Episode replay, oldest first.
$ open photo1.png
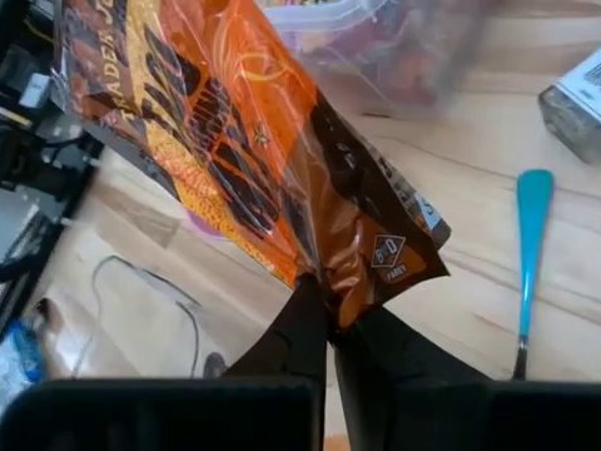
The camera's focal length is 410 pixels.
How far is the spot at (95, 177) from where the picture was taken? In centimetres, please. 65.8 centimeters
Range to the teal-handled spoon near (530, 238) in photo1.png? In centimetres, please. 25.9 centimeters
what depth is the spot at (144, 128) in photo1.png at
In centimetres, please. 12.3 centimeters
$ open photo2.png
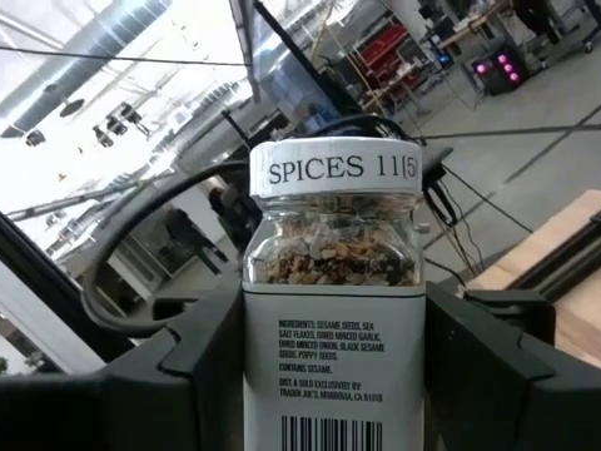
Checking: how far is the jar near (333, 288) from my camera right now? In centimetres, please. 8.7 centimeters
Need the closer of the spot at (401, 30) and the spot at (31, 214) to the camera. the spot at (31, 214)
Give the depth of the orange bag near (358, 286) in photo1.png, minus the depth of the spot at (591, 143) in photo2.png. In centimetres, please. -257.3 centimeters
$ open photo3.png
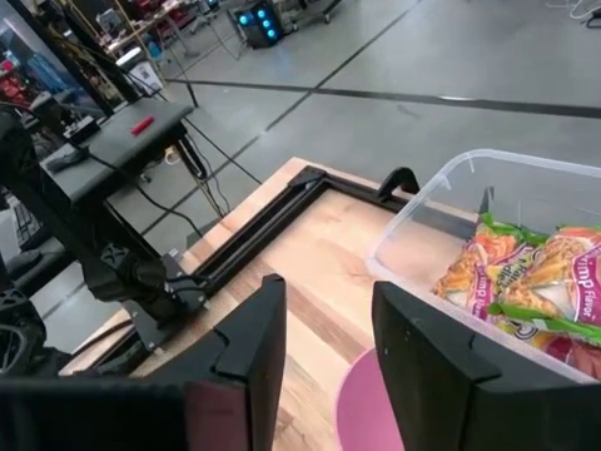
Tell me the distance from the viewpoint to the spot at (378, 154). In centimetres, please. 238.7 centimeters
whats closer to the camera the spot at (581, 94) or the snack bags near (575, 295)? the snack bags near (575, 295)
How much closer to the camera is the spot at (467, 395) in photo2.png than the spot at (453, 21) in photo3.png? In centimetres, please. 315.2 centimeters
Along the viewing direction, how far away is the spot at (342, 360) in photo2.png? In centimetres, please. 8.7 centimeters
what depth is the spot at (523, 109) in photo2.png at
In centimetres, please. 389.4 centimeters
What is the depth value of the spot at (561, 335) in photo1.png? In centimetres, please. 23.9 centimeters
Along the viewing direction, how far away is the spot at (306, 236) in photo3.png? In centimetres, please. 72.0 centimeters
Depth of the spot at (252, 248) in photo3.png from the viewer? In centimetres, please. 74.1 centimeters
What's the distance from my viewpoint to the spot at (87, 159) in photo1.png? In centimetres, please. 64.8 centimeters
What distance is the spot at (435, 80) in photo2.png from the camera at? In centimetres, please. 523.2 centimeters
